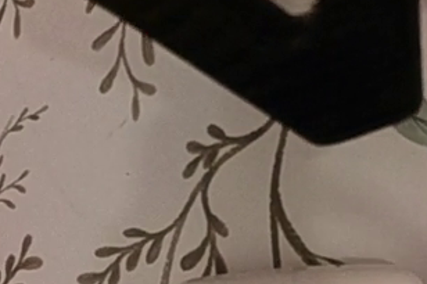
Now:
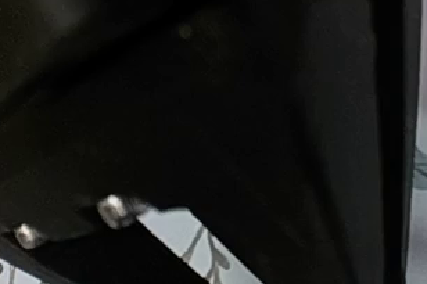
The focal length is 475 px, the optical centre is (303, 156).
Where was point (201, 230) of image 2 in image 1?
[195, 193]
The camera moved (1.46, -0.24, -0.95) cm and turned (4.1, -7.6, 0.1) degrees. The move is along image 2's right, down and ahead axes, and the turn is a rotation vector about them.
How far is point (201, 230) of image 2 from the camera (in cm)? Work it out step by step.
In image 1: (195, 193)
Lens distortion: small
With the camera's turn undone = (195, 193) rotated by (-4.1, 7.6, -0.1) degrees = (259, 226)
Parallax in x = 259 - 201 = 58 px
Pixels from centre = 259 - 303 = -44 px
Depth = (focal length * move right - pixels from centre * move ahead) / parallax = (475 * 1.46 - (-44) * (-0.95)) / 58 = (693.5 - 41.8) / 58 = 651.7 / 58 = 11.2 cm
